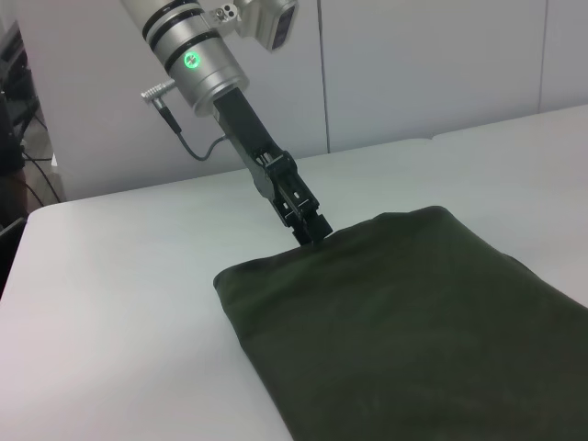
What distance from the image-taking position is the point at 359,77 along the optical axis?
863mm

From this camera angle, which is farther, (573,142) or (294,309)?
(573,142)

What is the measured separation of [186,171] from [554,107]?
0.65 metres

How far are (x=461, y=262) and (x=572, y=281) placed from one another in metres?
0.09

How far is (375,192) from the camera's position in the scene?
70.6 centimetres

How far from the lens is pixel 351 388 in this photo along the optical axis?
36.7cm

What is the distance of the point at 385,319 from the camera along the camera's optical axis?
0.43 metres

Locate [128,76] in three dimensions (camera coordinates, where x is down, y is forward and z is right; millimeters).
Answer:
(-201, 774, -236)

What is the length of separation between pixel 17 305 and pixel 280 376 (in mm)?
290

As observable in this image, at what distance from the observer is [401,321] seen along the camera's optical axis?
0.43 m

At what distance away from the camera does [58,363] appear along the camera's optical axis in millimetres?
437

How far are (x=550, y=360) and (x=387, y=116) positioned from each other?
0.60 m

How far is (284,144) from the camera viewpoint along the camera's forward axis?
0.88 m

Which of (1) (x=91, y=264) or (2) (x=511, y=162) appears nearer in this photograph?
(1) (x=91, y=264)

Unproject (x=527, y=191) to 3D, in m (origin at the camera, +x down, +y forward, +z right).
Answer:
(-0.036, 0.655, 0.267)

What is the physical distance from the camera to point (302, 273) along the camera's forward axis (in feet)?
1.67

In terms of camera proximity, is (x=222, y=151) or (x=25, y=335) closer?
(x=25, y=335)

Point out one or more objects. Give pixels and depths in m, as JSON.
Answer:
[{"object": "shirt", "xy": [412, 322], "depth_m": 0.426}]
